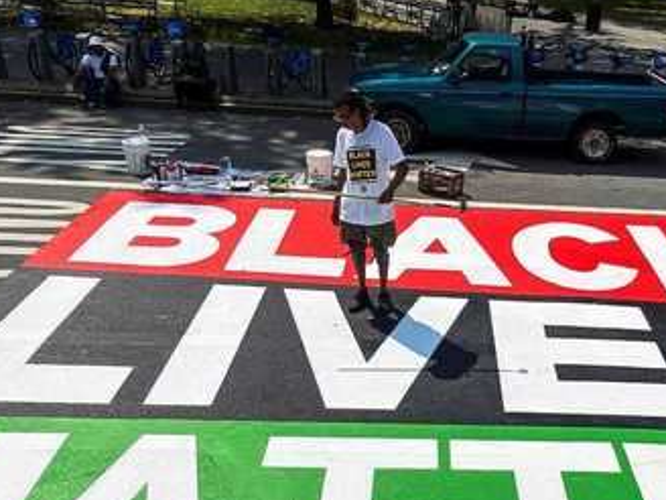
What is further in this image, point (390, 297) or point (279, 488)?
point (390, 297)

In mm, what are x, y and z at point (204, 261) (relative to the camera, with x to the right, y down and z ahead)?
(-1317, 103, 7685)

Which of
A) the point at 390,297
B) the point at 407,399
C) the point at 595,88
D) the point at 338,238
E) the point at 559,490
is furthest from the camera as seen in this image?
the point at 595,88

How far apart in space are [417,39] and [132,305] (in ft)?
46.5

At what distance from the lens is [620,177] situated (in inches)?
417

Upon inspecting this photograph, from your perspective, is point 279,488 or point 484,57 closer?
point 279,488

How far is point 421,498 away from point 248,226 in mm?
4673

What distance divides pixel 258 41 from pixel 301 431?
1519 cm

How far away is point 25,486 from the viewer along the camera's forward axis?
4.73 m

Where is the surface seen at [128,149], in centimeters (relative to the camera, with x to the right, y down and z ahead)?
(-275, -139, 1011)

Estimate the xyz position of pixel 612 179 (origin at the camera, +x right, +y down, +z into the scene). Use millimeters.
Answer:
(4194, -1056, 10509)

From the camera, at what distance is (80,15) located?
21.0 meters

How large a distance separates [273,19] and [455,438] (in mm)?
18682

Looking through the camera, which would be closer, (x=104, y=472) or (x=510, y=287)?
(x=104, y=472)

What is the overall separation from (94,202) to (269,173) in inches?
94.0

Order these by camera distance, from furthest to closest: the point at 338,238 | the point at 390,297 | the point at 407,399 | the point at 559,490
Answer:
1. the point at 338,238
2. the point at 390,297
3. the point at 407,399
4. the point at 559,490

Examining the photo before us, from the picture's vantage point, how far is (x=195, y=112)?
13.7 m

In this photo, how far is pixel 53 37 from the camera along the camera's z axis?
53.2 ft

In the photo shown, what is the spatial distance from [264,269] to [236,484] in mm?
3095

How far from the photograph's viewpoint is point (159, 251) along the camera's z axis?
312 inches

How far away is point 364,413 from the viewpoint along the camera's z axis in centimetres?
534

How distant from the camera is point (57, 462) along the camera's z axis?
4927 millimetres

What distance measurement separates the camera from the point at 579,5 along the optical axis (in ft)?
90.7
